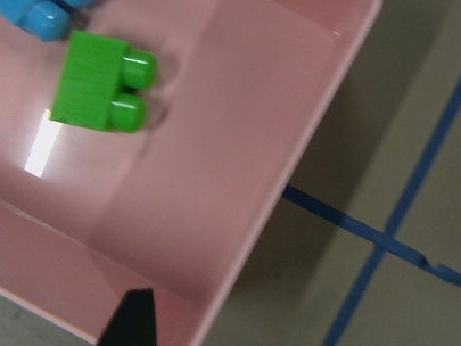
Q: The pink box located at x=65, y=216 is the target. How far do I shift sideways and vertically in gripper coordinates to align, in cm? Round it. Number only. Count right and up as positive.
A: [-16, -4]
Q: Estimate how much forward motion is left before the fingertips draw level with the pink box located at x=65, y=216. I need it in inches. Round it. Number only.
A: 8
